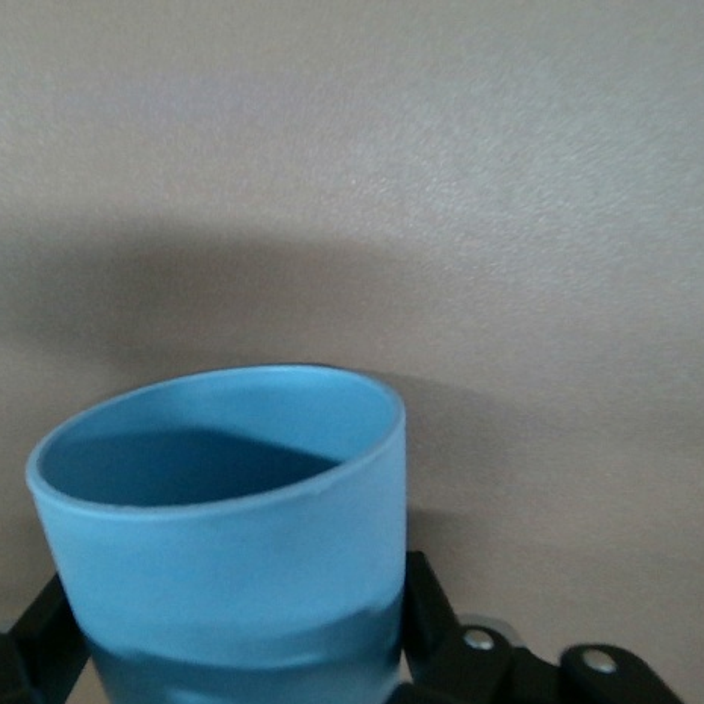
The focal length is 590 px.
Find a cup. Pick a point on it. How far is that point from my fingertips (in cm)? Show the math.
Where the fingertips would meet: pixel (249, 579), depth ~ 16.4 cm
Cup: pixel (221, 507), depth ~ 9.5 cm
Ahead = object depth - fingertip depth = 9.5 - 16.4 = -6.9 cm
Right of the fingertips ~ 0.0 cm
Down from the fingertips ~ -3.7 cm
Distance = sqrt(ahead**2 + right**2 + down**2) = sqrt((-6.9)**2 + 0.0**2 + (-3.7)**2) = 7.8 cm
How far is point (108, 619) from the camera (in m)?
0.108
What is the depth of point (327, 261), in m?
0.143
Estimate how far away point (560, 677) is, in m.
0.105
